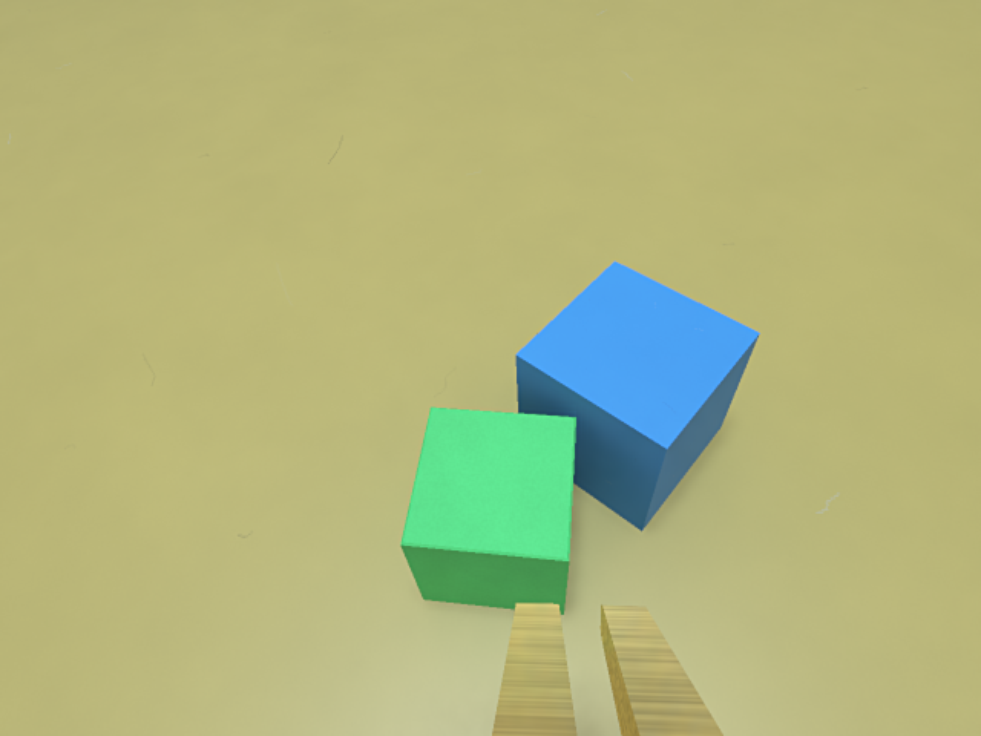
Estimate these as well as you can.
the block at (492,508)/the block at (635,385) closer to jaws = block at (492,508)
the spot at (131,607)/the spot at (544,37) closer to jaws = spot at (131,607)
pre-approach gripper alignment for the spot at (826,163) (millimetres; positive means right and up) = (+154, +111)
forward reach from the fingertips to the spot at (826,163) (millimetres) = 266
